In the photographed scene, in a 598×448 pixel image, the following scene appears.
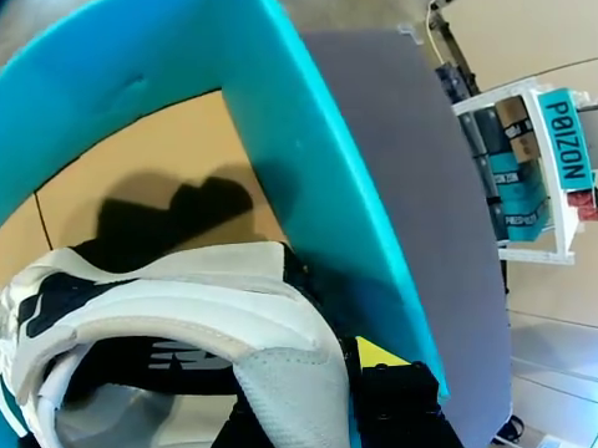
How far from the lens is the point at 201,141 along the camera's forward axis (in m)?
0.210

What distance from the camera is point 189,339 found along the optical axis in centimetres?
6.9

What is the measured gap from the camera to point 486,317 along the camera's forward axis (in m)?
0.341

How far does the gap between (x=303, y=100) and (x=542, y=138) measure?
109.9cm

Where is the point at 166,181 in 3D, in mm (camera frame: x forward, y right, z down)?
(200, -113, -37)

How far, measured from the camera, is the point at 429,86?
0.314m

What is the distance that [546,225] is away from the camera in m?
0.926

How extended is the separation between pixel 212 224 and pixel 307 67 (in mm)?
152

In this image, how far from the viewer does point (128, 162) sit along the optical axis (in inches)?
7.41

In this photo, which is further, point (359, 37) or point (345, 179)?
point (359, 37)

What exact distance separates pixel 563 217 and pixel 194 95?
47.91 inches

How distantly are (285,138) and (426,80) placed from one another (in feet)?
1.003

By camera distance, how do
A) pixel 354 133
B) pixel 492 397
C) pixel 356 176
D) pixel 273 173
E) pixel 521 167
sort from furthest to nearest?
pixel 521 167 → pixel 492 397 → pixel 354 133 → pixel 273 173 → pixel 356 176

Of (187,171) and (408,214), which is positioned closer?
(187,171)

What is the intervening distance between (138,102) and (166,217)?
0.100m

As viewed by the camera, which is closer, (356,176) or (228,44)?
(356,176)

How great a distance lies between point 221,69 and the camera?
17.9 centimetres

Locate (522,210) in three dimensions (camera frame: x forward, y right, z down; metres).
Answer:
(0.879, 1.011, -0.083)

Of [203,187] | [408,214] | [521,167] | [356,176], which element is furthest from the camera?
[521,167]

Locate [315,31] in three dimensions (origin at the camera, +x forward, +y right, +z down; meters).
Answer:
(0.256, 0.010, -0.235)

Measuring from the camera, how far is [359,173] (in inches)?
4.11

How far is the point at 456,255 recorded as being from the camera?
12.37 inches

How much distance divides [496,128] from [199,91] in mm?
1173
